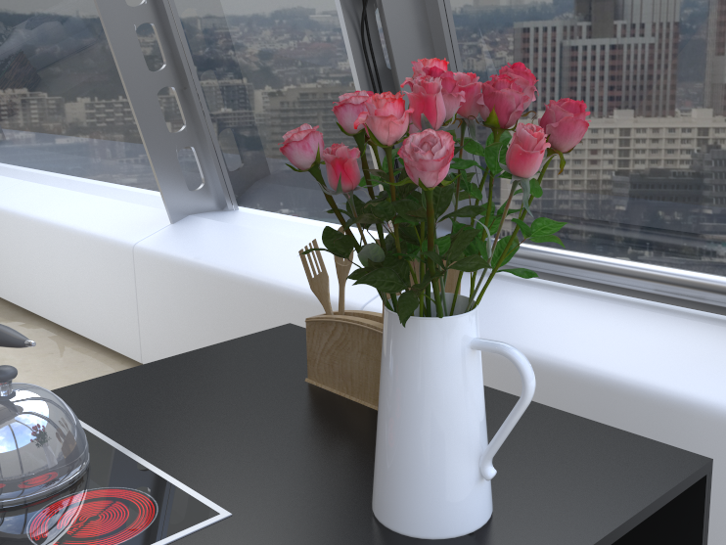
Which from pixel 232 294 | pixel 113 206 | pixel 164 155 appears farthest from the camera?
pixel 113 206

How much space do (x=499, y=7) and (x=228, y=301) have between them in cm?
160

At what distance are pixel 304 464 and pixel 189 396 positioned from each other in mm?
361

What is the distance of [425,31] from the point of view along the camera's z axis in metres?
2.79

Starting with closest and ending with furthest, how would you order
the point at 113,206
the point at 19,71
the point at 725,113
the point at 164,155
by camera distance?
the point at 725,113 < the point at 164,155 < the point at 113,206 < the point at 19,71

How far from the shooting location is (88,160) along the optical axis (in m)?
5.24

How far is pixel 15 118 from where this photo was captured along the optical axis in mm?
5770

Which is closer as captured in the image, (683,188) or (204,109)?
(683,188)

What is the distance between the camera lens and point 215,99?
3939mm

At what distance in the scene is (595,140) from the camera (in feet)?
8.47

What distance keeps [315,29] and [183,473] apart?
90.1 inches

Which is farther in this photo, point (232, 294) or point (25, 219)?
point (25, 219)

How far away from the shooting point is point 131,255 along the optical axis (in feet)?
13.2

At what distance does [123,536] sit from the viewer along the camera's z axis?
1128 millimetres

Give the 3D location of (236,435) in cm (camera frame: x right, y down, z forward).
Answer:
(-21, 27, 142)

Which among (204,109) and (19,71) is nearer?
(204,109)

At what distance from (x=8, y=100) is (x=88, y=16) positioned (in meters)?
1.60

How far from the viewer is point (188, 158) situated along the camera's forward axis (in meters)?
4.36

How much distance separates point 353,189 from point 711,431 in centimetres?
140

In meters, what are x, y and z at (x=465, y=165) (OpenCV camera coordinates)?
(0.12, -0.13, 1.03)

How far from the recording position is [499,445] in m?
1.10

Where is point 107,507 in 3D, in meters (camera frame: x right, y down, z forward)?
(-0.35, 0.32, 1.20)

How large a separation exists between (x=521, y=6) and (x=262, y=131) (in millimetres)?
1549
